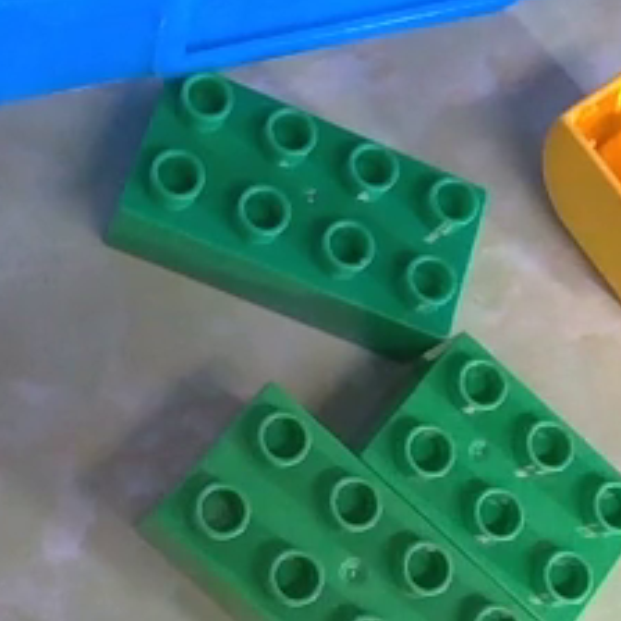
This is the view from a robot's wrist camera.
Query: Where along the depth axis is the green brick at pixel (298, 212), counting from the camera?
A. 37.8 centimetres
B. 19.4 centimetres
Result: B.
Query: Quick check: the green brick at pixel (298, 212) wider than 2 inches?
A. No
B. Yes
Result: A.
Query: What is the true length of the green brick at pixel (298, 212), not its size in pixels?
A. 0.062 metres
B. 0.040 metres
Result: A.
